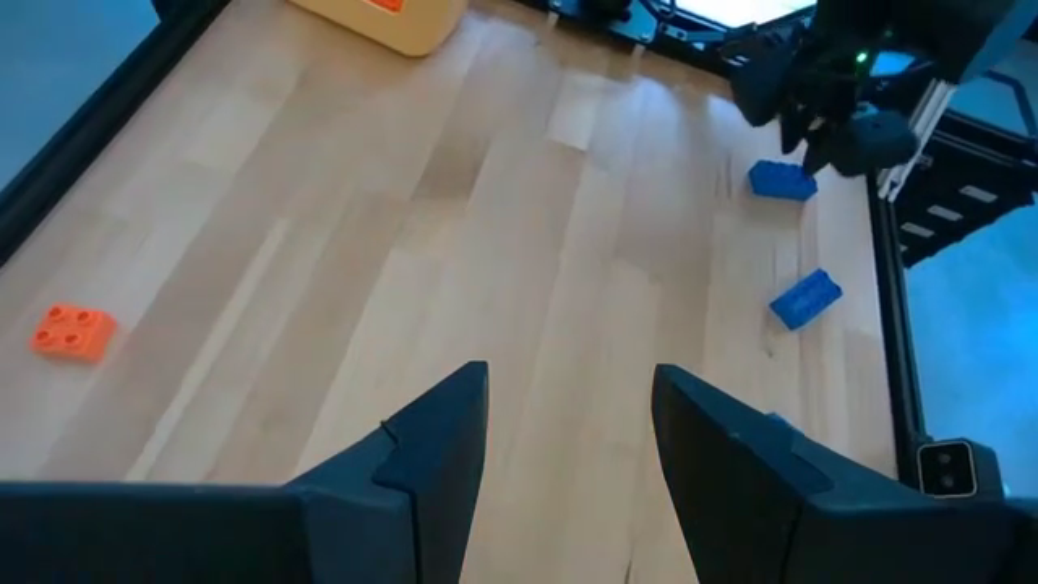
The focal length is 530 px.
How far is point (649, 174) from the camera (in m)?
0.548
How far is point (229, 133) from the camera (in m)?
0.455
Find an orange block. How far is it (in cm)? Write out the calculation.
Location: (77, 330)
Endpoints: (69, 357), (78, 308)
Apparent size = √((78 − 69)² + (357 − 308)²) = 50 px
True size ≈ 3.2 cm
Depth = focal length × true size ÷ apparent size = 530 × 3.2 ÷ 50 = 33.9 cm
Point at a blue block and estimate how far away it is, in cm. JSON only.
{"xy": [816, 291], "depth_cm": 49.7}
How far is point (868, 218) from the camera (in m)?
0.595
